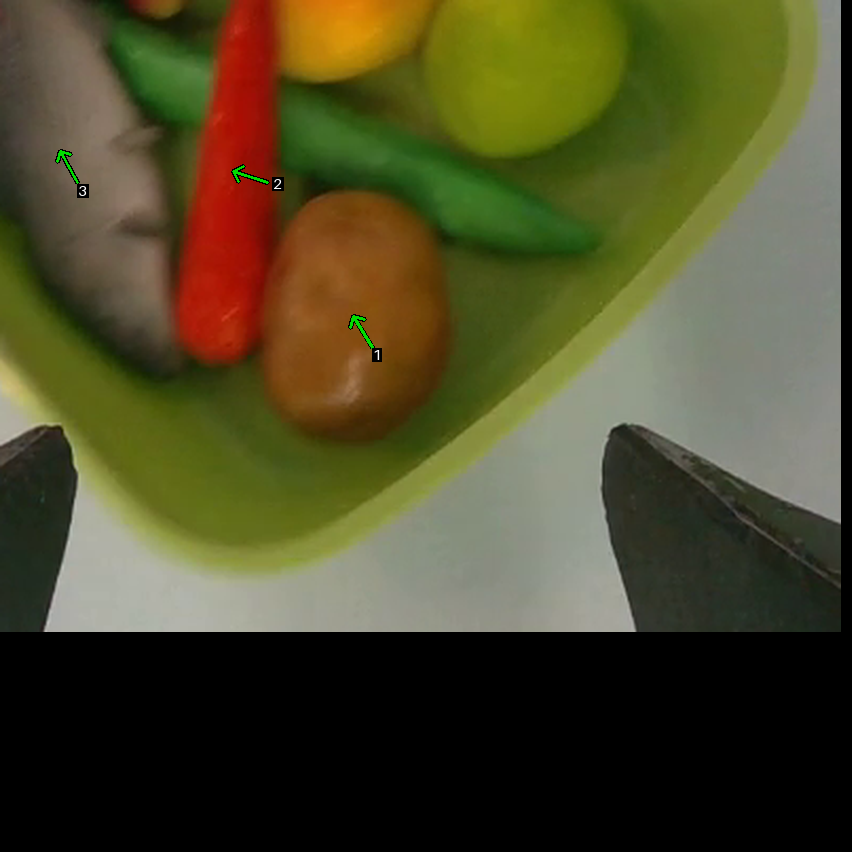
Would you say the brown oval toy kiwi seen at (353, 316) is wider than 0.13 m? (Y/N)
N
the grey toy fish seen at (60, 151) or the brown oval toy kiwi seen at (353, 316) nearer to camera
The brown oval toy kiwi
